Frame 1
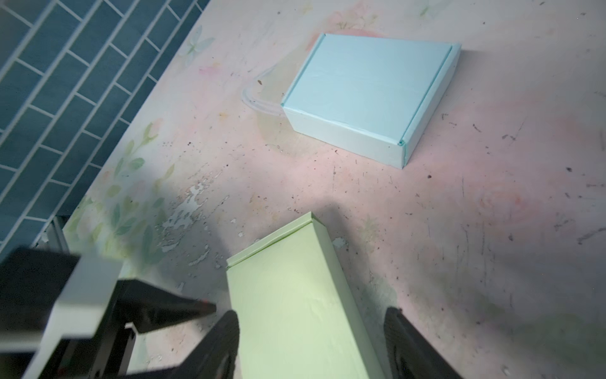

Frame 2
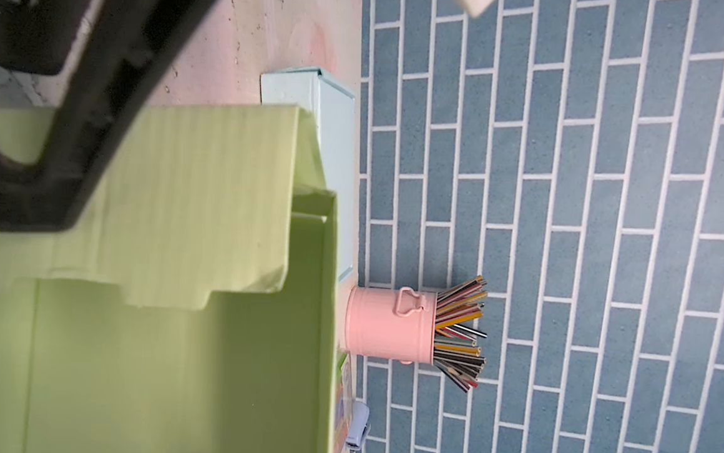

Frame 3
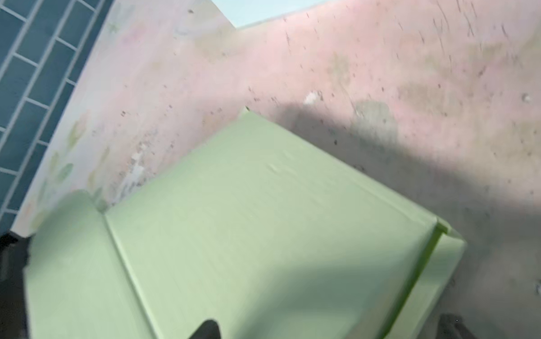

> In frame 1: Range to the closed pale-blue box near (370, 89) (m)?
0.212 m
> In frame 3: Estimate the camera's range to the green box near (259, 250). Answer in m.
0.137 m
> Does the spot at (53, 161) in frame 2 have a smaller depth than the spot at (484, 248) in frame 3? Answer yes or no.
Yes
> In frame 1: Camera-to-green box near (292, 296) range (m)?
0.181 m
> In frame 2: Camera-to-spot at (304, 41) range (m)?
0.382 m
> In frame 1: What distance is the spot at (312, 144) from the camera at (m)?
0.272 m
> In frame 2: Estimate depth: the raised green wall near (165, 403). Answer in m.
0.121 m
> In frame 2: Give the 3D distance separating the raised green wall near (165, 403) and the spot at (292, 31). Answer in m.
0.306 m
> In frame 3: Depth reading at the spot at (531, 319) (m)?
0.117 m
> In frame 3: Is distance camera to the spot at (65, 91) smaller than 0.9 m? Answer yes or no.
Yes
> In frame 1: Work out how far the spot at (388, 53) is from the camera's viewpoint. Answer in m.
0.216 m
